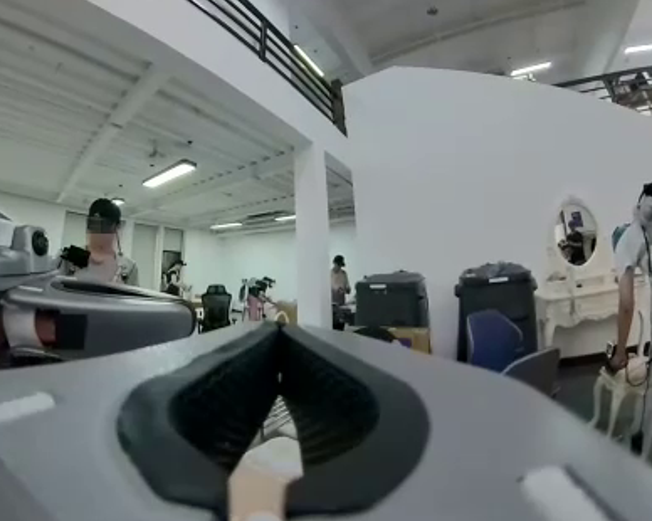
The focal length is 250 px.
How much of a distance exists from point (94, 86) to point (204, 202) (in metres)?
3.441

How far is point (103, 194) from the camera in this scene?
11.206ft

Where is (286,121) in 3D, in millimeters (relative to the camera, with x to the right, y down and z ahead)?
(-297, -1119, 1817)

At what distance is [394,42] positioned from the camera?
13.532ft

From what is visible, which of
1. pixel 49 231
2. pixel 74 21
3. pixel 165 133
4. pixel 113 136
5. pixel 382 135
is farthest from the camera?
pixel 49 231

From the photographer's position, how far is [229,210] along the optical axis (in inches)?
199.55

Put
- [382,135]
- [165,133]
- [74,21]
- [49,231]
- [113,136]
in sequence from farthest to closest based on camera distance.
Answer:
[49,231]
[382,135]
[165,133]
[113,136]
[74,21]

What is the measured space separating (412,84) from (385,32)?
290.4cm

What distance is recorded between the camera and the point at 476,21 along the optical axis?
3.370m

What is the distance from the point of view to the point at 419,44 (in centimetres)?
405.8

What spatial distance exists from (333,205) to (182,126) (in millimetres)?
3826

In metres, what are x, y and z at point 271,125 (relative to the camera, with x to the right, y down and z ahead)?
(-0.430, -1.110, 1.837)

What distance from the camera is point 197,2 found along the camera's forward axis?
1058 millimetres

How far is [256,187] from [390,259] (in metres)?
2.571

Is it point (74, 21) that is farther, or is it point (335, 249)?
point (335, 249)

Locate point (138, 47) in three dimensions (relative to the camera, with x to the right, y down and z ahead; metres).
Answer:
(-1.023, -1.149, 0.826)

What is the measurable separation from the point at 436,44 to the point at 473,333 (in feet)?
18.848

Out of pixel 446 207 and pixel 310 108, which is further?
pixel 446 207

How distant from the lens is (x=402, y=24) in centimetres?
362.7

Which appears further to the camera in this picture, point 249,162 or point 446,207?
point 249,162

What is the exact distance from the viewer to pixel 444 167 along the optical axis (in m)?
2.412

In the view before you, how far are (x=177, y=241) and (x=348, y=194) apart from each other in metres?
3.909

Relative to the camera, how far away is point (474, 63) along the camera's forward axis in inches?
176.21
